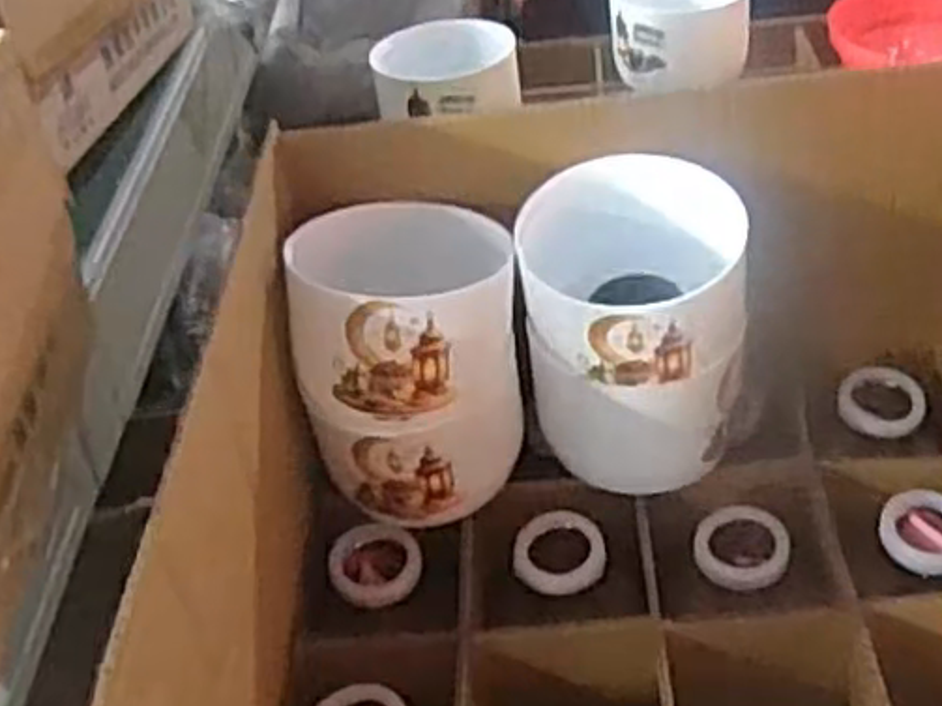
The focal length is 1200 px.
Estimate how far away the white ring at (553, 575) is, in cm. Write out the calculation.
Edge pixels: (511, 555), (607, 555)
Real size ~ 5.8 cm
Apparent size = 607 - 511 = 96 px
Depth = focal length * real size / apparent size = 1200 * 5.8 / 96 = 72.5 cm
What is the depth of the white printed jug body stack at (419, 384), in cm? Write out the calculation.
Edge pixels: (403, 202), (405, 527)
Real size ~ 19.7 cm
Apparent size = sqrt((405 - 403)**2 + (527 - 202)**2) = 325 px
Depth = focal length * real size / apparent size = 1200 * 19.7 / 325 = 72.7 cm
